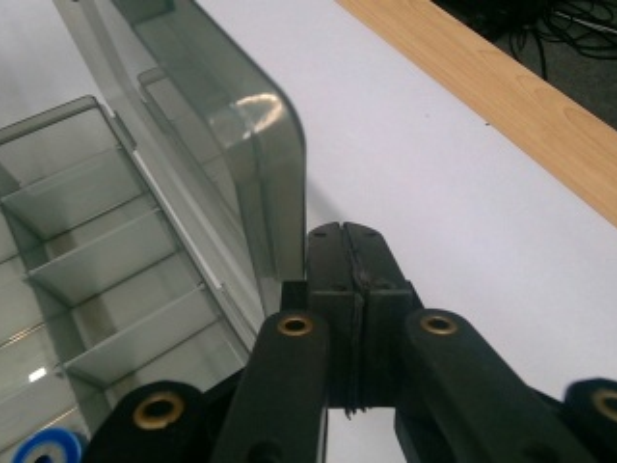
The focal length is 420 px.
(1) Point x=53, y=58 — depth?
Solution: 320mm
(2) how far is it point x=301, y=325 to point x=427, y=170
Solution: 221mm
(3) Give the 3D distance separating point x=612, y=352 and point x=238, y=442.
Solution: 234mm
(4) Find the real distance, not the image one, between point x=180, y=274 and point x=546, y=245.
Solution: 210mm
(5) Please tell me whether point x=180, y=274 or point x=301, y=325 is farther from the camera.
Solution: point x=180, y=274
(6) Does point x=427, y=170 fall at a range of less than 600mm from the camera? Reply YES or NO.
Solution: YES
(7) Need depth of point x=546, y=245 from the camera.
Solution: 244mm
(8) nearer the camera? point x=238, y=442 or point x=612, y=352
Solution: point x=238, y=442
